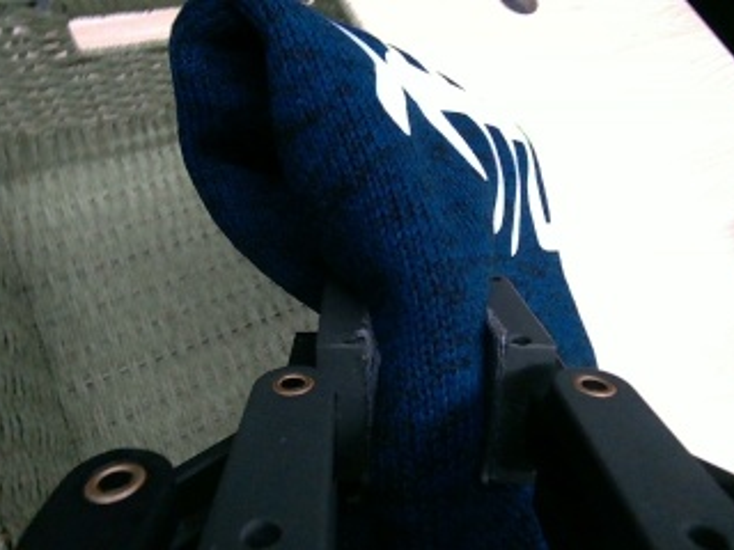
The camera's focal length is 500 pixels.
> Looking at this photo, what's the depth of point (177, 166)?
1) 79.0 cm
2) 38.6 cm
2
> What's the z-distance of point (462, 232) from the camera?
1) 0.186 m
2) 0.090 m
2
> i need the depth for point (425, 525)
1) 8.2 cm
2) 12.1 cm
1
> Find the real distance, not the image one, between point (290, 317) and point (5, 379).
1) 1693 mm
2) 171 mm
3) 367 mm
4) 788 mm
2
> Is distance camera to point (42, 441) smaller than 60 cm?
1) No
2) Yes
2
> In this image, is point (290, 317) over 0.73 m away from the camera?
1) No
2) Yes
1
